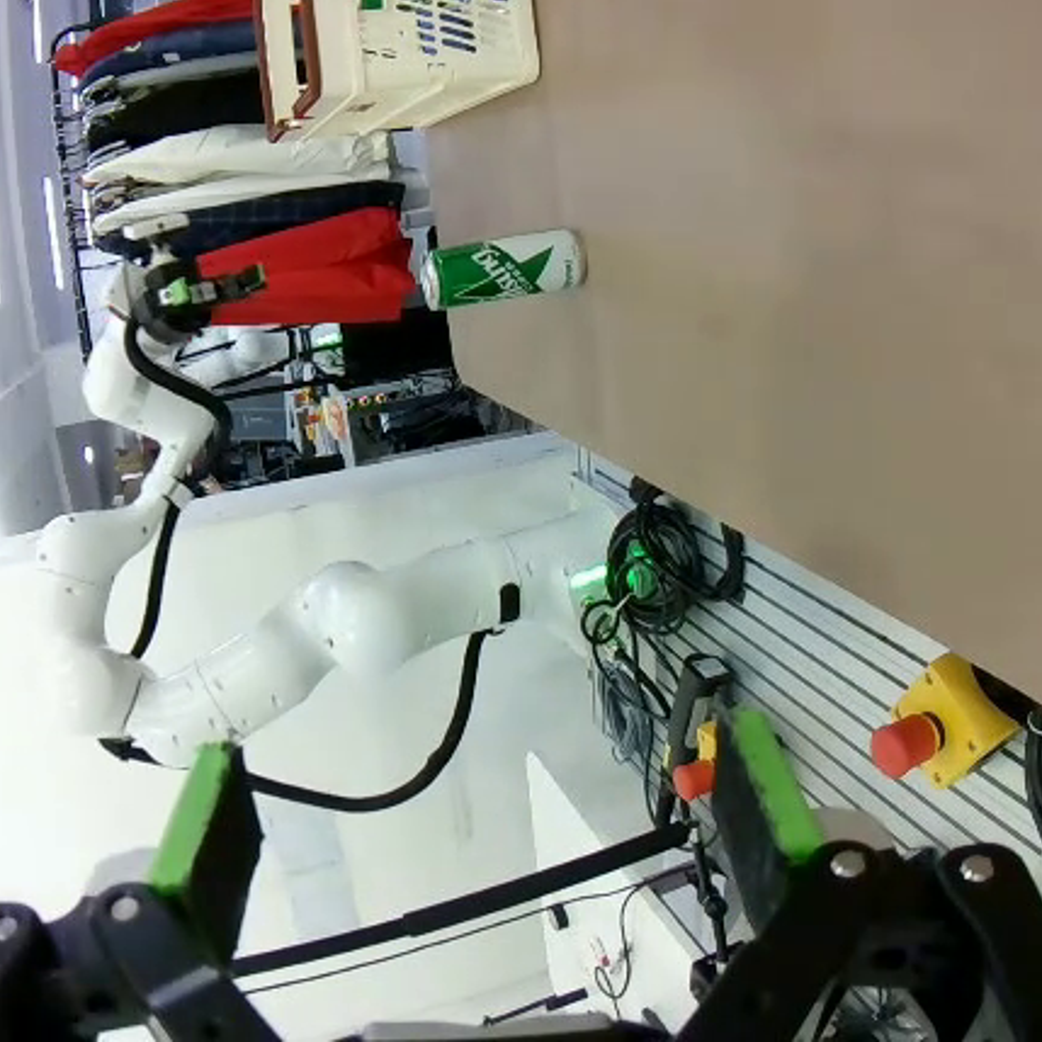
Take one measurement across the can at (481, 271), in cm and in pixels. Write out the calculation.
Actual span ≈ 13.9 cm
Opposite edges: (421, 282), (581, 255)
Apparent span = √((581 - 421)² + (282 - 255)²) = 162 px
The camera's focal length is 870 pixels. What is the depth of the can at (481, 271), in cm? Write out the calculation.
Distance = focal length × actual span / apparent span = 870 × 13.9 / 162 = 74.6 cm
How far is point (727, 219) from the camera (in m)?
0.523
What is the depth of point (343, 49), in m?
0.653
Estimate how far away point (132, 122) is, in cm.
184.0
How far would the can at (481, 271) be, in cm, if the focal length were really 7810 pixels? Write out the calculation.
Distance = focal length × actual span / apparent span = 7810 × 13.9 / 162 = 670.1 cm
